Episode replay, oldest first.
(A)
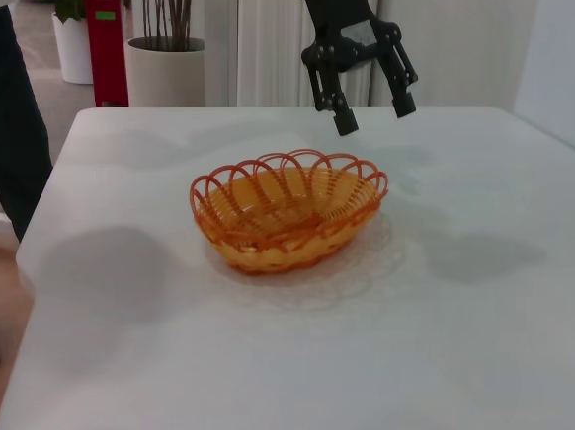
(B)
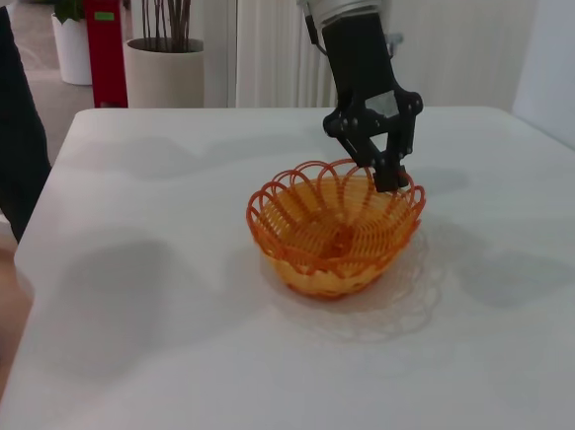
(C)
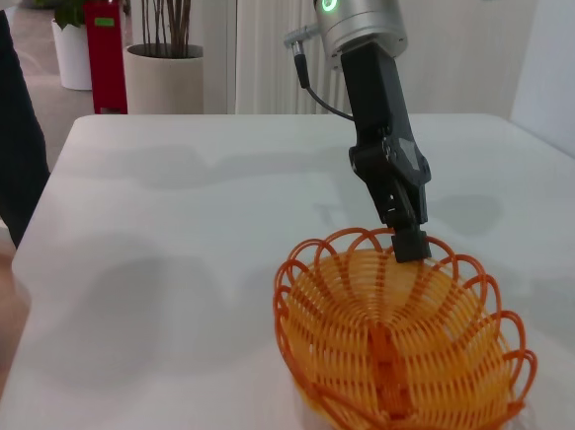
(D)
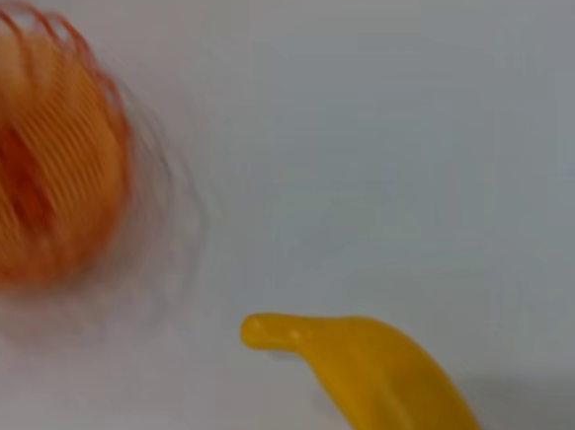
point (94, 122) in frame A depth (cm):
75.2
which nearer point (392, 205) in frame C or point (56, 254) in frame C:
point (392, 205) in frame C
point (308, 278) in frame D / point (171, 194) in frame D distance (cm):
8.9
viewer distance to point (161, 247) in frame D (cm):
29.6
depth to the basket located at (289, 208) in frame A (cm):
53.3
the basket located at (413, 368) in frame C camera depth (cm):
34.5
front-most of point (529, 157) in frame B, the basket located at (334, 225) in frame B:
basket located at (334, 225) in frame B
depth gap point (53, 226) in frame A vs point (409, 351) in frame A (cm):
12.9
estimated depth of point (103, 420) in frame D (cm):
24.8
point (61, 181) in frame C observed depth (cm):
59.9
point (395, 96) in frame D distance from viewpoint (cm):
34.1
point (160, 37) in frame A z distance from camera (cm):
261.3
